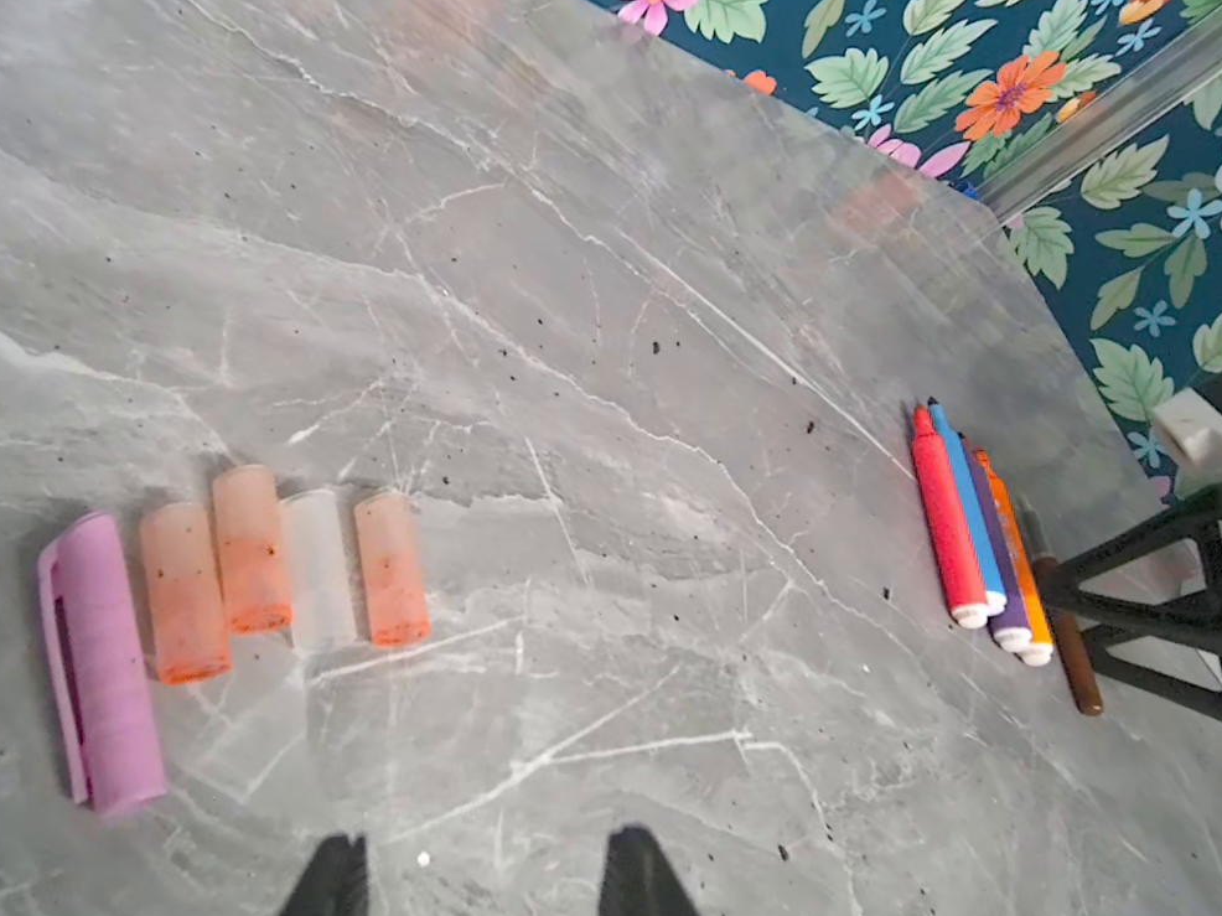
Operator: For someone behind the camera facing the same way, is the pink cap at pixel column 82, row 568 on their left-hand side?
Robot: Yes
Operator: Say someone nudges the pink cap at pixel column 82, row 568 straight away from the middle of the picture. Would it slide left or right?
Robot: Left
